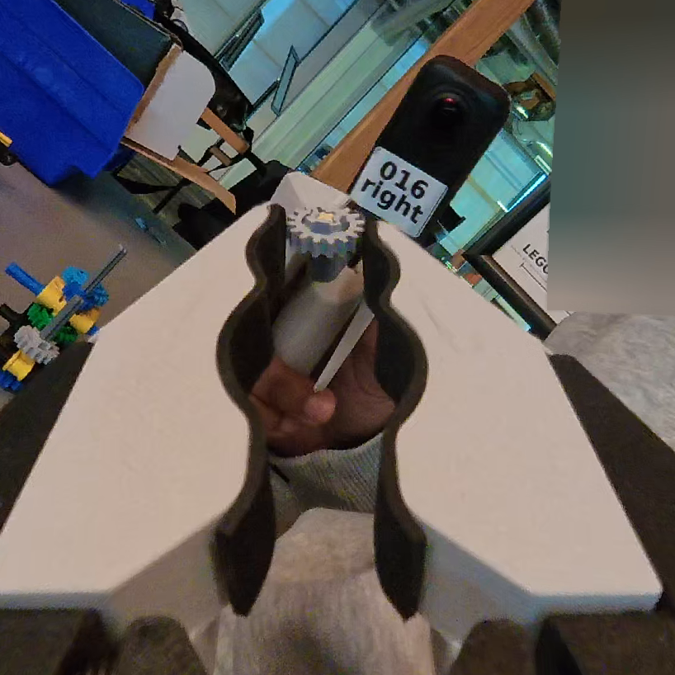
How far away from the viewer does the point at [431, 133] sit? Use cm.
The range from the camera to the point at [431, 133] is 29.7cm.
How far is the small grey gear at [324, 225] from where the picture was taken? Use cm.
The distance from the camera to the small grey gear at [324, 225] comes out to 14.1cm.
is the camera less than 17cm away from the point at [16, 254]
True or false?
False.
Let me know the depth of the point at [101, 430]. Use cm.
The distance from the camera to the point at [101, 430] is 8.3cm.
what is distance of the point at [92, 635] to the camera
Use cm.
The distance from the camera to the point at [92, 635] is 6.4cm.
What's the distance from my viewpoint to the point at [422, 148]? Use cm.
The z-distance from the camera to the point at [422, 148] is 30.1cm.
